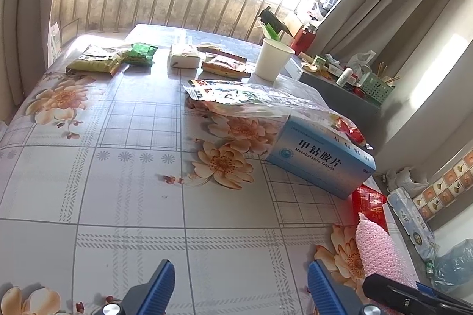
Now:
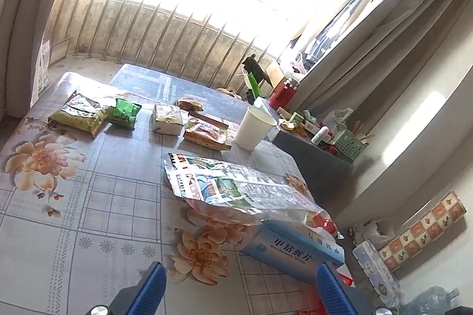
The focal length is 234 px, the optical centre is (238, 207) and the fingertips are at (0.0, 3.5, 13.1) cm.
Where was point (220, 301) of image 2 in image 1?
[244, 205]
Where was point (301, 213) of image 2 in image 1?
[323, 115]
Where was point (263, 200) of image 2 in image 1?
[283, 105]
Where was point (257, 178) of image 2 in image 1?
[278, 93]
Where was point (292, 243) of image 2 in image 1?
[318, 144]
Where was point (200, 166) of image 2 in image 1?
[219, 85]
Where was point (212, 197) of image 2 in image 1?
[229, 99]
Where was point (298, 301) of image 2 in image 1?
[331, 214]
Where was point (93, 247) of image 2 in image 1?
[110, 159]
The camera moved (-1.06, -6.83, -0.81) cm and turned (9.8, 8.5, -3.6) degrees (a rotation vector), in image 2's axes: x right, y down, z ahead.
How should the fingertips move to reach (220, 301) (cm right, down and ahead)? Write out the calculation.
Same point in image 1: (244, 205)
Lens distortion: too large to triangulate
Estimated depth ≈ 25.0 cm
Right of the camera ≈ -2.1 cm
Down from the camera ≈ 10.7 cm
Offset = (right, down, depth) − fingertips = (-2.1, 10.7, 25.0) − (0.0, 3.5, 13.1) = (-2.1, 7.2, 11.9) cm
If I closed now, would that point be between the fingertips? no
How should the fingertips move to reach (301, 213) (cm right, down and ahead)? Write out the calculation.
Same point in image 1: (323, 115)
Lens distortion: too large to triangulate
Estimated depth ≈ 29.5 cm
Right of the camera ≈ 8.2 cm
Down from the camera ≈ 0.8 cm
Offset = (right, down, depth) − fingertips = (8.2, 0.8, 29.5) − (0.0, 3.5, 13.1) = (8.2, -2.7, 16.4) cm
If I closed now, would that point be between the fingertips? no
